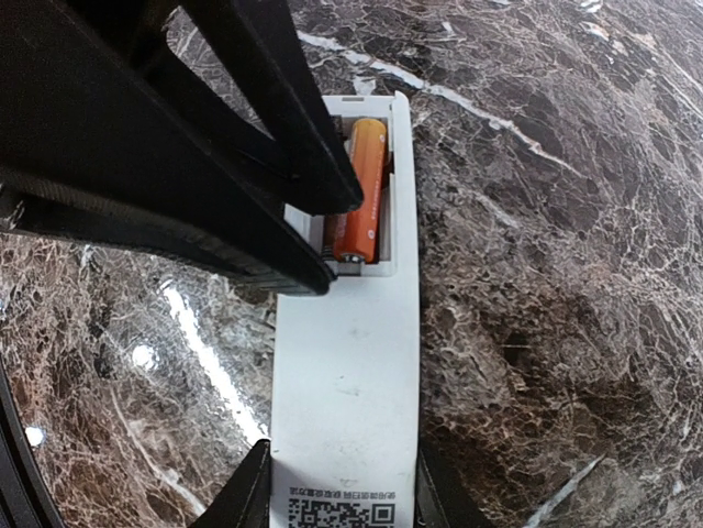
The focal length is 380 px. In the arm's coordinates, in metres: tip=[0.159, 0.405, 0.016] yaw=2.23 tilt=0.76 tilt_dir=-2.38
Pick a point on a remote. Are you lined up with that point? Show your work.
Remote: pixel (346, 374)
Where the gripper would land if lowered straight down: (342, 456)
Offset right in the image ~ 0.003 m
Offset up in the image ~ 0.023 m
Image right, in the arm's axes = (cos(yaw), sin(yaw)) = (cos(2.23), sin(2.23)) = (-0.612, 0.790)
Image up, in the arm's axes = (-sin(yaw), cos(yaw)) = (-0.790, -0.612)
Move = offset right * image right + offset up * image up = 0.003 * (-0.612, 0.790) + 0.023 * (-0.790, -0.612) = (-0.020, -0.012) m
Target = tip + move = (0.159, 0.405) + (-0.020, -0.012) = (0.139, 0.393) m
Distance to move = sqrt((-0.020)**2 + (-0.012)**2) = 0.023 m
Lined up (within 0.02 m)? 0.023 >= 0.02, so no
